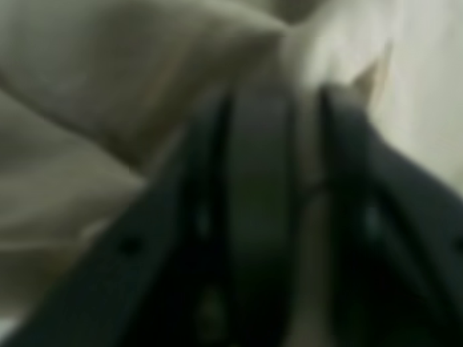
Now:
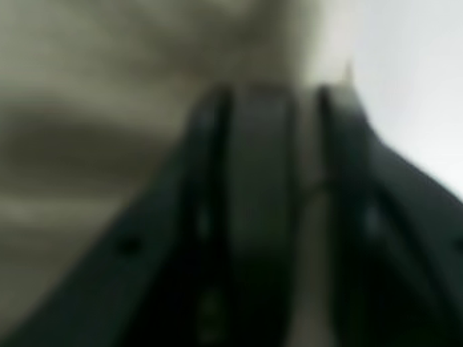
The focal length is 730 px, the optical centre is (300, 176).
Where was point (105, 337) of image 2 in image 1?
on the gripper
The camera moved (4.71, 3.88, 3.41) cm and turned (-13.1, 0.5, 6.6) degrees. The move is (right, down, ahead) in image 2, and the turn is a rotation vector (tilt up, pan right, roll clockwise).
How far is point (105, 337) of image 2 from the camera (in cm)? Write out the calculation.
Same point in image 1: it moves with the camera, so can't triangulate
Depth by eye ≈ 7.1 cm
